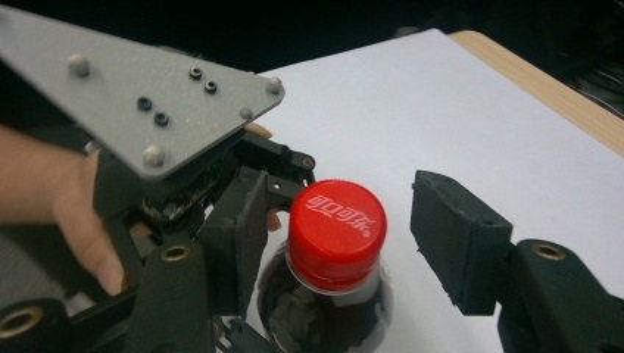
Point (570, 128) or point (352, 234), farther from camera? Point (570, 128).
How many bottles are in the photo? One bottle.
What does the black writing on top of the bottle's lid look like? The writing is white, not black.
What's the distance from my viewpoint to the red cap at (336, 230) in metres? About 0.087 m.
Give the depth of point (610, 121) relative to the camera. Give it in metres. About 0.421 m.
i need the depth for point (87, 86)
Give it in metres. About 0.098 m.
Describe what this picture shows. A hand holds a black gripper with a grey metal plate, its open jaws on either side of a capped bottle of dark drink on a white surface.
